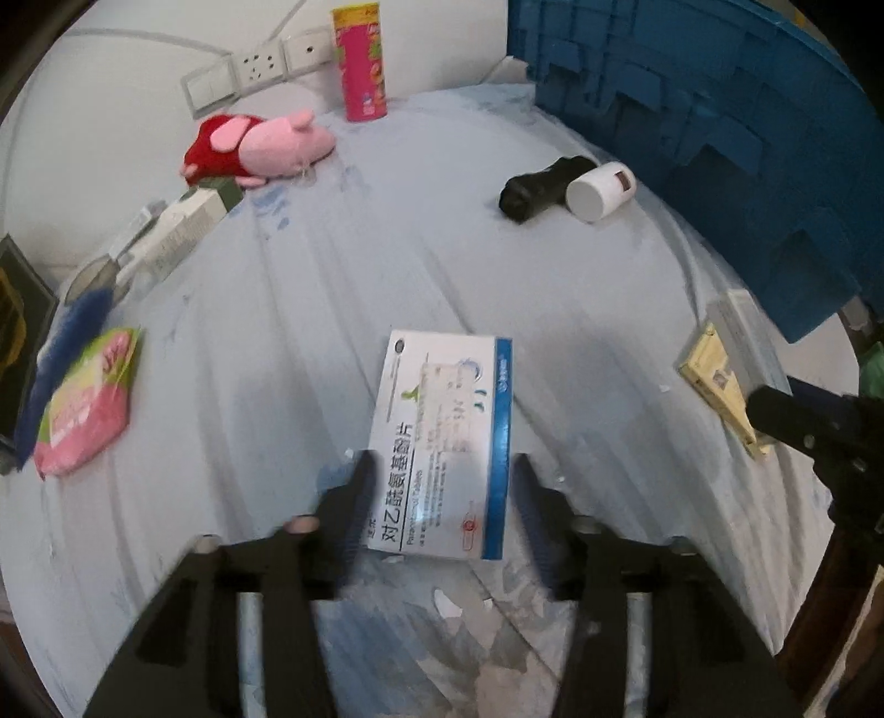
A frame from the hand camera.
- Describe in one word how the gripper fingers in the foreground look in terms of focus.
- Blurry
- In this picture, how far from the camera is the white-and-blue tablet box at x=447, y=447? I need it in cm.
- About 16.7 cm.
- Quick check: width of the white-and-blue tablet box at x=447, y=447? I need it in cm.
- About 7.2 cm.
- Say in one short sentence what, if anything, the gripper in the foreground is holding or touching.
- The gripper's jaws are open around the lower part of a white and blue medicine box, but it isn't clearly gripping it.
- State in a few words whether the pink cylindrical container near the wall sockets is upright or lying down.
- Standing upright
